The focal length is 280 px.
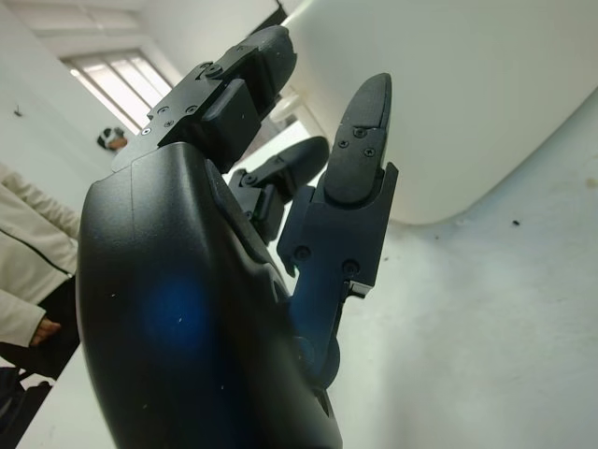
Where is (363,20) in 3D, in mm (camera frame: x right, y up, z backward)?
(30, 84, -118)

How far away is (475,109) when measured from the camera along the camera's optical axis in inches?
5.72

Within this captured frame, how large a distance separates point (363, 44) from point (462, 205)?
0.362ft

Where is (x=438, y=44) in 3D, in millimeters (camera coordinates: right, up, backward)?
(68, 79, -127)

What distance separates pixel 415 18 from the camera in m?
0.12

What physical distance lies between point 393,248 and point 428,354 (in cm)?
7.2

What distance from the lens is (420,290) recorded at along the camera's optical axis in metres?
0.16

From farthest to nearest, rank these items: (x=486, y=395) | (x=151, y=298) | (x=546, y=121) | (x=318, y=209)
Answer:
1. (x=546, y=121)
2. (x=486, y=395)
3. (x=318, y=209)
4. (x=151, y=298)

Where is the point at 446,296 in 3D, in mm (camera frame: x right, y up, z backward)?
(81, -42, -146)

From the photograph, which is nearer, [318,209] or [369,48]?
[318,209]

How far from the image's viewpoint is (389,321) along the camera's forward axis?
0.513ft

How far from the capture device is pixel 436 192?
0.539ft

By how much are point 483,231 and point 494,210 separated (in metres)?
0.02

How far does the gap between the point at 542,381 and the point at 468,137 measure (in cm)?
11.7

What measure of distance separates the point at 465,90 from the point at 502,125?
34 millimetres

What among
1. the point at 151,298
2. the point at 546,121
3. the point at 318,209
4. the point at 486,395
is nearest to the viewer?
the point at 151,298

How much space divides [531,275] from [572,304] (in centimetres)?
1.9

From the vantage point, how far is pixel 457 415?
110 mm

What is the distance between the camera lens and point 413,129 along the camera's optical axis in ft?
0.48

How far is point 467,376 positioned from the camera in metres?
0.12

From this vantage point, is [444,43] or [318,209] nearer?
[318,209]

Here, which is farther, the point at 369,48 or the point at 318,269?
the point at 369,48

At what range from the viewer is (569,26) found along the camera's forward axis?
13.5 cm
